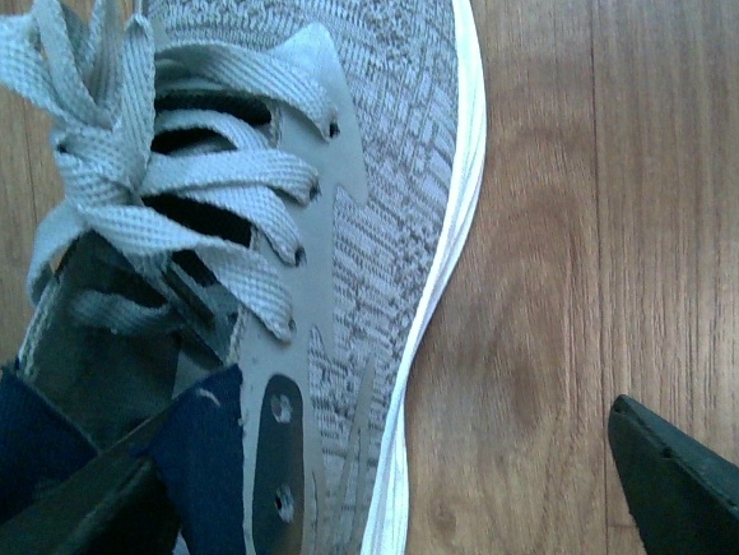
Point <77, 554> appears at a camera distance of 6.0 cm.
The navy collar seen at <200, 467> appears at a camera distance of 6.7 cm.
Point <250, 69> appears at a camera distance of 9.5 cm.
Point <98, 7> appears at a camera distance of 7.4 cm.
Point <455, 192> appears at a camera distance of 13.6 cm.
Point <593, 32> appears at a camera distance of 15.2 cm.
